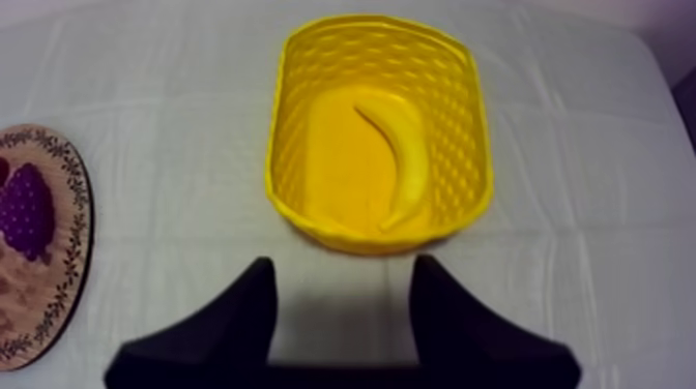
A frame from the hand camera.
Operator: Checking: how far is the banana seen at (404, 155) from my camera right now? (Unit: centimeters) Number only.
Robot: 41.1
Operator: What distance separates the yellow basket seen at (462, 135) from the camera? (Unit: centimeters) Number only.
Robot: 36.2
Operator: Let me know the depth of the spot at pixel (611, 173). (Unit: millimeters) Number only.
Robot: 441
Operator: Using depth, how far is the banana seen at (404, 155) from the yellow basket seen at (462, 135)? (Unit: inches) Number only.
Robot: 2.8
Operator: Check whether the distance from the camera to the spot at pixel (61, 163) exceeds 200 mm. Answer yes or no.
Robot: Yes
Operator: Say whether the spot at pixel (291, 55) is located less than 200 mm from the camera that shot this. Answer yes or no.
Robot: No
